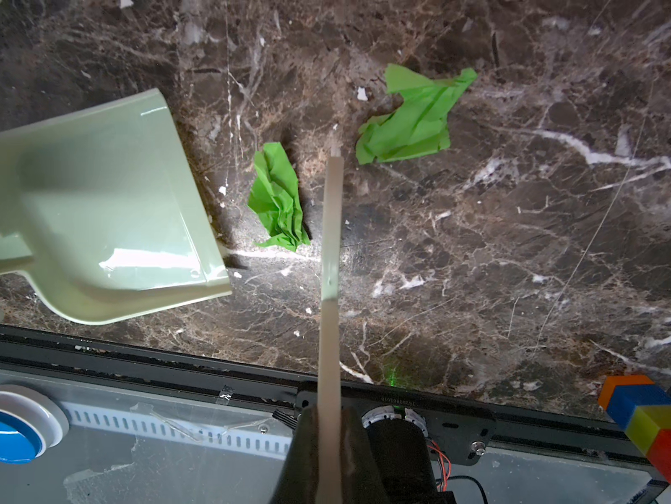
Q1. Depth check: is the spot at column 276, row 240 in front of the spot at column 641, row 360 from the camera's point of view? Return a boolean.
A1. True

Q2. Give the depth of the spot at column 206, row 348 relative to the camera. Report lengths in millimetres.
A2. About 266 mm.

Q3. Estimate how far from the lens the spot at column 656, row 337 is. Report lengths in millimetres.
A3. About 242 mm.

